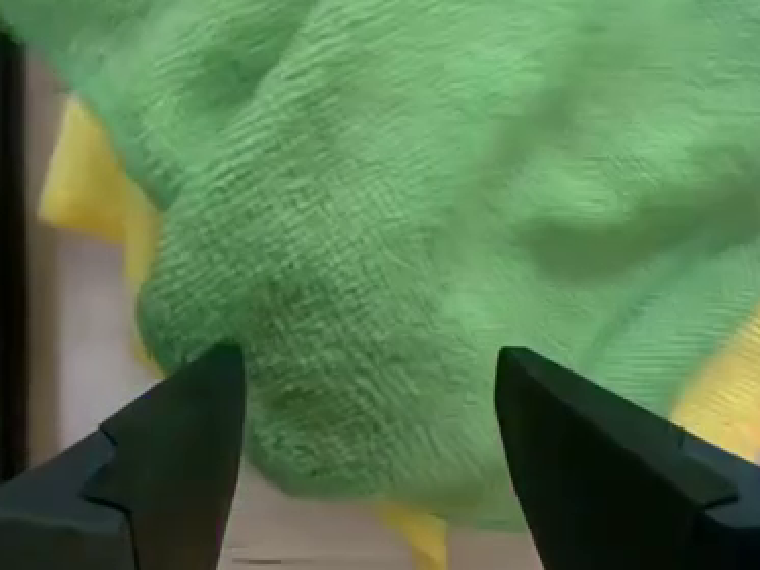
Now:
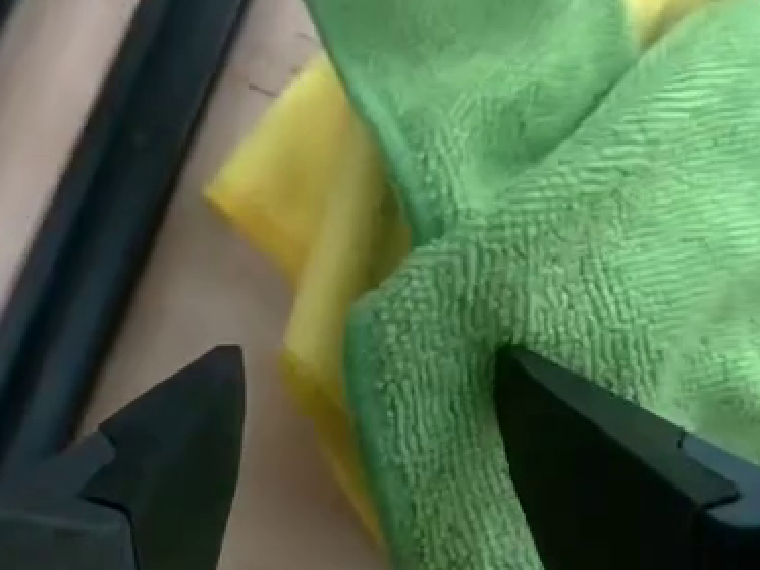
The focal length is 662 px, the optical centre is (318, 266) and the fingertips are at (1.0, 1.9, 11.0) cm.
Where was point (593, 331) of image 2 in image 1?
[369, 229]
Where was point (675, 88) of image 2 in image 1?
out of view
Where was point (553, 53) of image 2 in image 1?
out of view
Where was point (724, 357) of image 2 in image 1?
[531, 194]
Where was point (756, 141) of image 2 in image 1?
out of view
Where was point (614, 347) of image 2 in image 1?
[395, 236]
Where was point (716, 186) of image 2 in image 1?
[465, 36]
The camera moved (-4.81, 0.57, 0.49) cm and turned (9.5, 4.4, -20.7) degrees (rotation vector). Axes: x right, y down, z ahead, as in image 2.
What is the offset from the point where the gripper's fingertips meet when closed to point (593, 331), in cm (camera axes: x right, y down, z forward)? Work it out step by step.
In image 1: (369, 229)
Lens distortion: small
Without the rotation = (369, 229) rotated by (-9.5, -4.4, 20.7) degrees = (309, 348)
Shift in x = 309 − 593 = -284 px
Pixels from centre = 309 − 318 = -9 px
Depth = (focal length × move right − pixels from centre × move ahead) / shift = (662 × (-4.81) − (-9) × 0.49) / (-284) = (-3184.22 − (-4.41)) / (-284) = -3179.81 / (-284) = 11.2 cm
Right of the camera = (x − centre x) × depth / focal length = (593 − 318) × 11.2 / 662 = 4.7 cm
Down from the camera = (y − centre y) × depth / focal length = (331 − 266) × 11.2 / 662 = 1.1 cm
From the fingertips = (right, down, depth) − fingertips = (4.7, 1.1, 11.2) − (1.0, 1.9, 11.0) = (3.7, -0.8, 0.2) cm
If I closed now, would that point be between the fingertips? maybe
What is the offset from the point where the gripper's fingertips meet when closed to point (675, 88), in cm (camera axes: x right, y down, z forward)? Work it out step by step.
In image 1: out of view, so can't triangulate
Estimated depth ≈ 11.7 cm
Right of the camera = (x − centre x) × depth / focal length = (675 − 318) × 11.7 / 662 = 6.3 cm
Down from the camera = (y − centre y) × depth / focal length = (88 − 266) × 11.7 / 662 = -3.1 cm
From the fingertips = (right, down, depth) − fingertips = (6.3, -3.1, 11.7) − (1.0, 1.9, 11.0) = (5.3, -5.0, 0.7) cm
If I closed now, would that point be between the fingertips? no
